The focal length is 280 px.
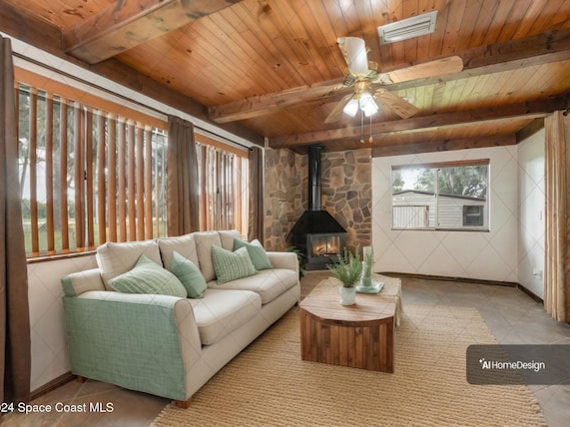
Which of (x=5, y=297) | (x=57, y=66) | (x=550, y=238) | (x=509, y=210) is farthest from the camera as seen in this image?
(x=509, y=210)

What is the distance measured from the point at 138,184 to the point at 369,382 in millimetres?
2454

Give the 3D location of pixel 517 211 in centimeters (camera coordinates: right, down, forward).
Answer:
(343, -4, 393)

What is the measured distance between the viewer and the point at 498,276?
4.06 metres

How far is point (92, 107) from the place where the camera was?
7.23ft

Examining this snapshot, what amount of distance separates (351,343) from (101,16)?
103 inches

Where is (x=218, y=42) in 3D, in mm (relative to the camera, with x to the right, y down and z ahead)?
(-472, -1219, 1993)

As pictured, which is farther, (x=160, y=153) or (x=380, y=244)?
(x=380, y=244)

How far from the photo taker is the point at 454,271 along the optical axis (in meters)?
4.34

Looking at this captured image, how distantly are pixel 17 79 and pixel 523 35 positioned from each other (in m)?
3.30

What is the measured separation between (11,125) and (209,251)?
1673mm

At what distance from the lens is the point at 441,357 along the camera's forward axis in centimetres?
203

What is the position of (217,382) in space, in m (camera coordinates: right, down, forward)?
(-0.44, 1.11, 1.84)

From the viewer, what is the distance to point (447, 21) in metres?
1.71

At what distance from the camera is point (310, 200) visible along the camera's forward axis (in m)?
4.96

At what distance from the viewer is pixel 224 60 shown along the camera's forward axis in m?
2.23

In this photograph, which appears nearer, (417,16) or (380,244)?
(417,16)

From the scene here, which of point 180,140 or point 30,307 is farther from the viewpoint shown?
point 180,140

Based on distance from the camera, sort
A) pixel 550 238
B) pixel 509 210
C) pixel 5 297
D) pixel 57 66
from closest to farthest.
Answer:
1. pixel 5 297
2. pixel 57 66
3. pixel 550 238
4. pixel 509 210

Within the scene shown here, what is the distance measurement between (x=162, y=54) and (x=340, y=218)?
381 cm

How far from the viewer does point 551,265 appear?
270 cm

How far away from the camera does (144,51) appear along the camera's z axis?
212cm

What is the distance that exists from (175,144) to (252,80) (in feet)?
3.19
